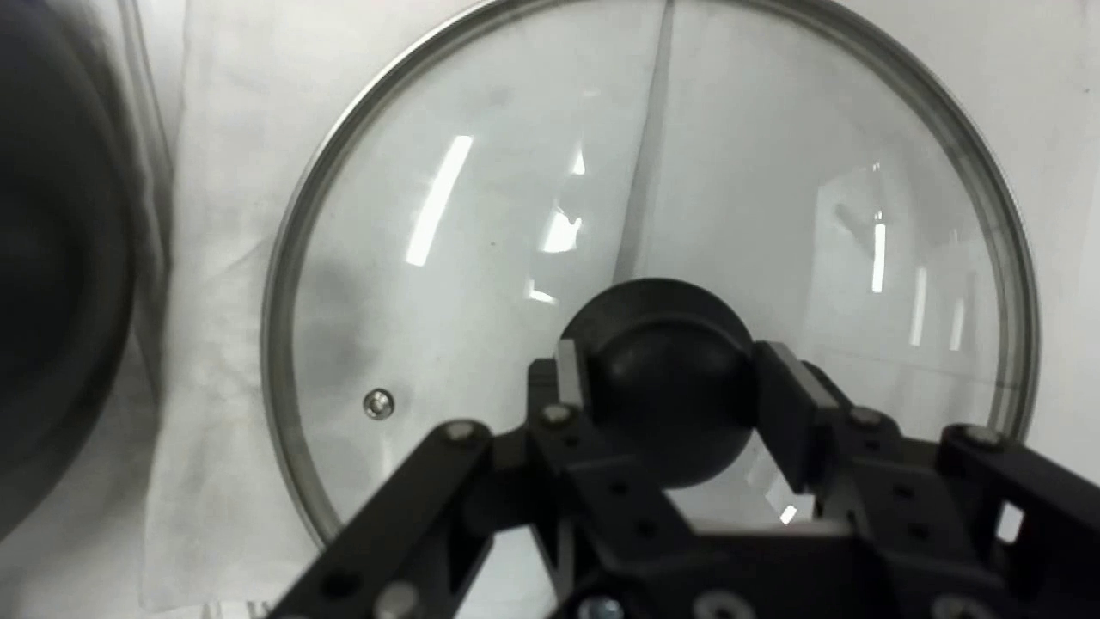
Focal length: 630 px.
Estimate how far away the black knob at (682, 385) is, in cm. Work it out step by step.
Actual span ~ 5.5 cm
Edge pixels: (591, 300), (745, 443)
Apparent span = sqrt((745 - 591)**2 + (443 - 300)**2) = 210 px
Depth = focal length * actual span / apparent span = 630 * 5.5 / 210 = 16.5 cm
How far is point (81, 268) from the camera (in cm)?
17.3
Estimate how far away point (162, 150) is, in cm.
20.5
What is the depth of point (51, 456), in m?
0.180
